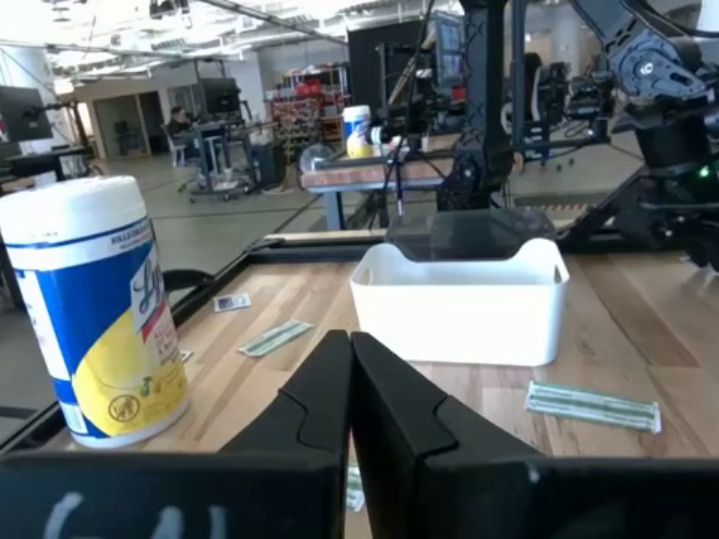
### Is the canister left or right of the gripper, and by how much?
16.7 cm left

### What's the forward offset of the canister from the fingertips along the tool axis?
22.8 cm

